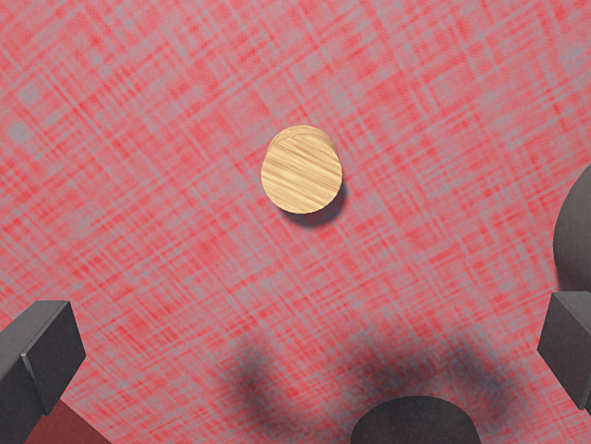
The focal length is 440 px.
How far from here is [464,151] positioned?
0.662 feet

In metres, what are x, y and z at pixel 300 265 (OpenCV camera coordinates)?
(0.003, 0.023, 0.229)

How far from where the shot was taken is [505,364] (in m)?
0.253

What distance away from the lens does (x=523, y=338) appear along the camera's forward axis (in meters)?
0.245

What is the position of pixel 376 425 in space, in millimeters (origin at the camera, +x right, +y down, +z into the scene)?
(48, 120, 258)

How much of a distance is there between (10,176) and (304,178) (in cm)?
14.5

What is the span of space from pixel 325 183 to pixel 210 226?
0.068 m

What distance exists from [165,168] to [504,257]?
0.578ft

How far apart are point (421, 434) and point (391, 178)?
0.144m

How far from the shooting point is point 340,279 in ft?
0.762

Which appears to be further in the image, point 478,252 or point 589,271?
point 478,252

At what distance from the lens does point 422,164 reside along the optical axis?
8.07 inches

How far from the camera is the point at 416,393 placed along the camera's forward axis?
0.264 m

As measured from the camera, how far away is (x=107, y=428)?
11.17 inches

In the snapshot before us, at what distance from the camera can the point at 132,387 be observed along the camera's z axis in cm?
26.8

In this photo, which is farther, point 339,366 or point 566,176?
point 339,366

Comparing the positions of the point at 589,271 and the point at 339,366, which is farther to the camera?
the point at 339,366
